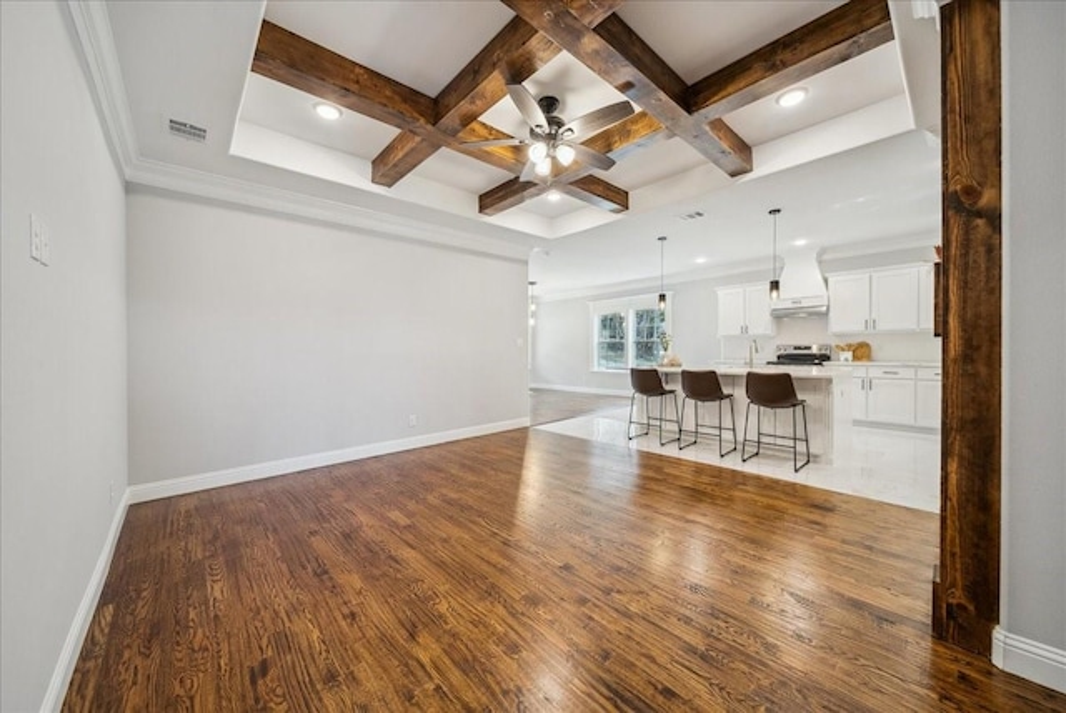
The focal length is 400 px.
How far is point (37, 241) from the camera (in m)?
1.279
